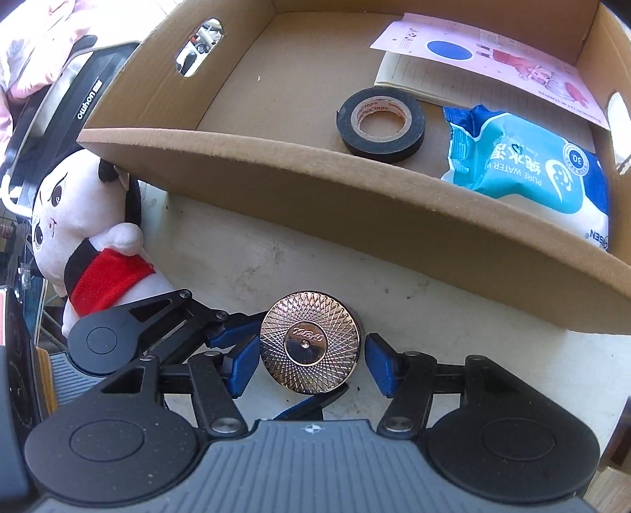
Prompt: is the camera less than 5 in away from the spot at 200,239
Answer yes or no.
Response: No

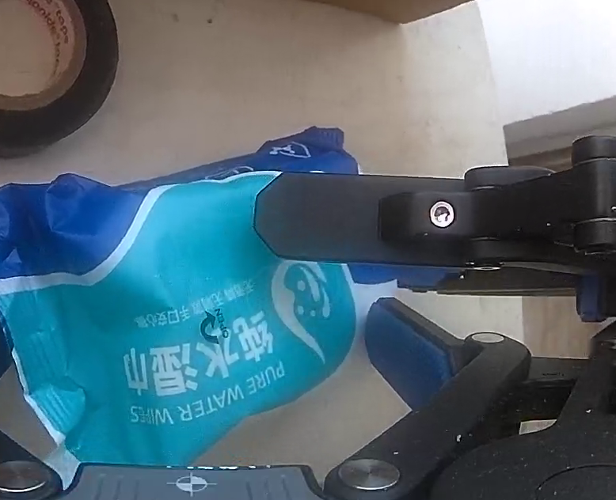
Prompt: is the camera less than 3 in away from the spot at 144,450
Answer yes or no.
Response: No

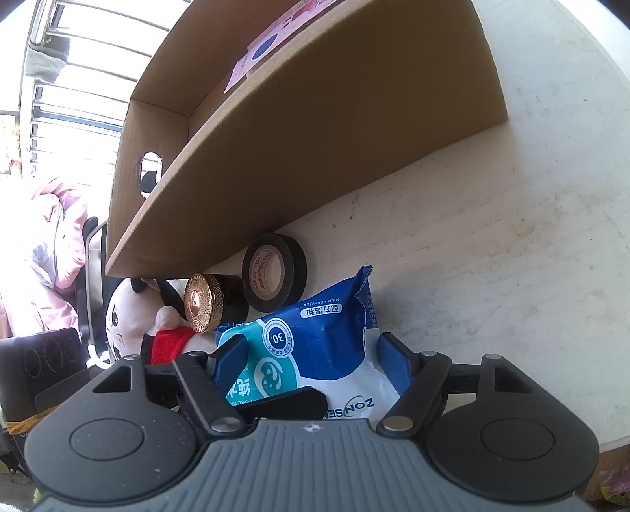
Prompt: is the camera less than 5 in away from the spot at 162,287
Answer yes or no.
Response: No

